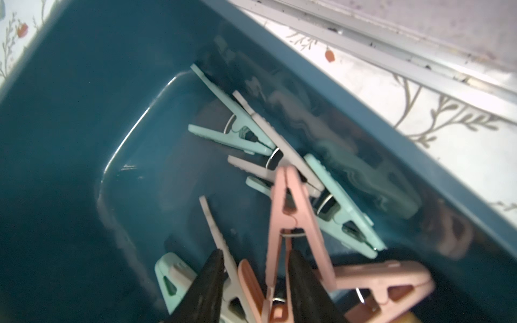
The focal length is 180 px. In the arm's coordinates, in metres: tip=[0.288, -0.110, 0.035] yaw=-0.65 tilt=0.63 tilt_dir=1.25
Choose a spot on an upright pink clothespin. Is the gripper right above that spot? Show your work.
Upright pink clothespin: pixel (291, 212)
Going straight down, the gripper lands at: (265, 247)
Gap right in the picture ≈ 0.018 m
Gap up in the picture ≈ 0.025 m
Picture right, in the arm's axes = (cos(yaw), sin(yaw)) = (cos(-0.65), sin(-0.65)) = (0.796, -0.605)
Picture up, in the arm's axes = (-sin(yaw), cos(yaw)) = (0.605, 0.796)
Move = gap right · picture right + gap up · picture up = 0.018 · (0.796, -0.605) + 0.025 · (0.605, 0.796) = (0.029, 0.009) m
Target = tip + move = (0.288, -0.110) + (0.029, 0.009) = (0.317, -0.101) m
Length of the move = √(0.029² + 0.009²) = 0.030 m
Lined up (within 0.02 m)? 0.030 ≥ 0.02, so no
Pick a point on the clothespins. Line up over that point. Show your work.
Clothespins: pixel (343, 218)
Going straight down, the gripper lands at: (265, 247)
Gap right in the picture ≈ 0.046 m
Gap up in the picture ≈ 0.021 m
Picture right, in the arm's axes = (cos(yaw), sin(yaw)) = (cos(-0.65), sin(-0.65)) = (0.796, -0.605)
Picture up, in the arm's axes = (-sin(yaw), cos(yaw)) = (0.605, 0.796)
Move = gap right · picture right + gap up · picture up = 0.046 · (0.796, -0.605) + 0.021 · (0.605, 0.796) = (0.049, -0.011) m
Target = tip + move = (0.288, -0.110) + (0.049, -0.011) = (0.337, -0.121) m
Length of the move = √(0.049² + (-0.011)²) = 0.050 m
Already lined up (within 0.02 m)? 0.050 ≥ 0.02, so no
